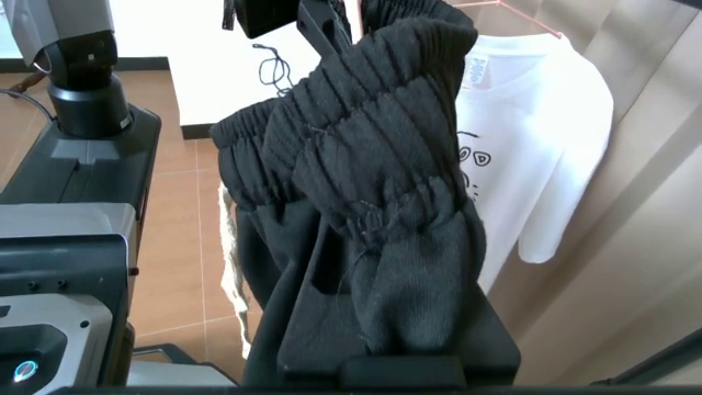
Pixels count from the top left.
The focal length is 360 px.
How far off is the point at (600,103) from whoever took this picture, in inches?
20.6 in.
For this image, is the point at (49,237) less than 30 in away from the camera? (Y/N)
Y.
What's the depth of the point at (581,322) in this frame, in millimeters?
728 mm.
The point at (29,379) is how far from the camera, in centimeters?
30.3 cm.
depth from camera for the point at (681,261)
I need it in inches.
21.2 in.
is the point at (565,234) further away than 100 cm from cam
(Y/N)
N.
